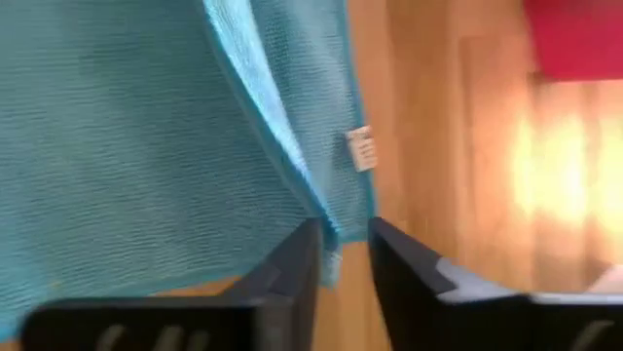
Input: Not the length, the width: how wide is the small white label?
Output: 0.014 m.
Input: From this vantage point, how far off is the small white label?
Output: 0.167 m.
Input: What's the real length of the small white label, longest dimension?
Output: 0.023 m.
